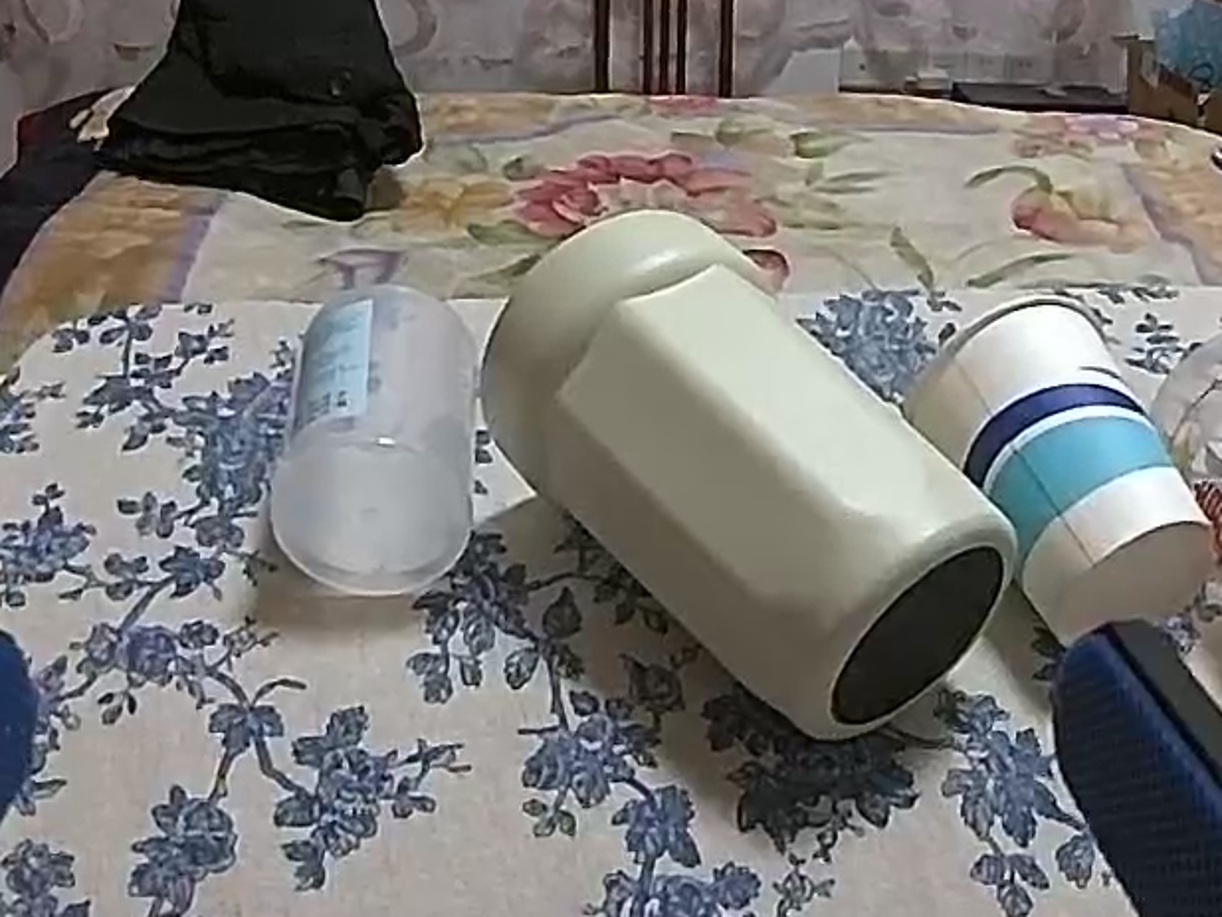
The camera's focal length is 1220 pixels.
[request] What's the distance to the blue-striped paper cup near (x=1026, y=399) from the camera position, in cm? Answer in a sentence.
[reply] The camera sees the blue-striped paper cup near (x=1026, y=399) at a depth of 31.0 cm.
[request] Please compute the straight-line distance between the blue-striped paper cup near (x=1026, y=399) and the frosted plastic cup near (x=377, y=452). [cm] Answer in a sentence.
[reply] The blue-striped paper cup near (x=1026, y=399) and the frosted plastic cup near (x=377, y=452) are 17.4 cm apart.
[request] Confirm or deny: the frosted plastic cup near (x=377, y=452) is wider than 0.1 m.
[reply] No
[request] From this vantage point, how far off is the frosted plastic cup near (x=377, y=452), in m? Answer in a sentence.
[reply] Seen from the camera, the frosted plastic cup near (x=377, y=452) lies at a depth of 0.313 m.
